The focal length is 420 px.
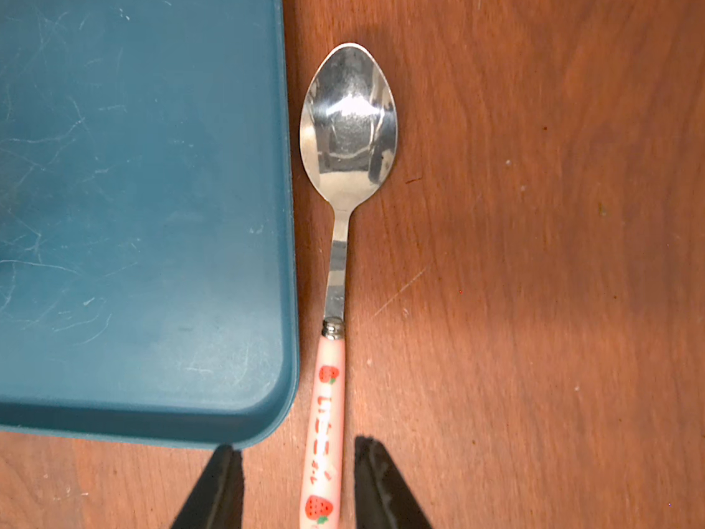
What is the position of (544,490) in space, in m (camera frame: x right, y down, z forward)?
(0.066, 0.074, 0.163)

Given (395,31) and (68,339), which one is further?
(68,339)

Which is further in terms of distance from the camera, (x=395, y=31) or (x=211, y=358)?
(x=211, y=358)

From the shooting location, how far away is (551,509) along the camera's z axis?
164mm

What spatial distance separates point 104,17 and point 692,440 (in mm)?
257

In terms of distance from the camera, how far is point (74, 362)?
179 mm

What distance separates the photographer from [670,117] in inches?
5.58

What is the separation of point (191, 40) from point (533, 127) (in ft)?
0.424

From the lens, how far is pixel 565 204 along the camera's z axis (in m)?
0.149

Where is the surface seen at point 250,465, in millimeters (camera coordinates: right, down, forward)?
(-44, 78, 178)

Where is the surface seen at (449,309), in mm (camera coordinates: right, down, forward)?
(34, 15, 158)

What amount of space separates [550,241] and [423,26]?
0.082 meters

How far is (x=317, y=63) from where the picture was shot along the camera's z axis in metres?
0.150

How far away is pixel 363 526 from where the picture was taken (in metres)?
0.088

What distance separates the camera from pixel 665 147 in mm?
143

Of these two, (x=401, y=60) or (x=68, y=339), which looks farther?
(x=68, y=339)

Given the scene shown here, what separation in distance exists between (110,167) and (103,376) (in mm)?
86

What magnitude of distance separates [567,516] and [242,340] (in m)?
0.130

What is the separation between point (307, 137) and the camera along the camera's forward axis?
0.143 m

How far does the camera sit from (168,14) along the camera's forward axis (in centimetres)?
15.2

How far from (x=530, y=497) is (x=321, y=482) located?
75mm
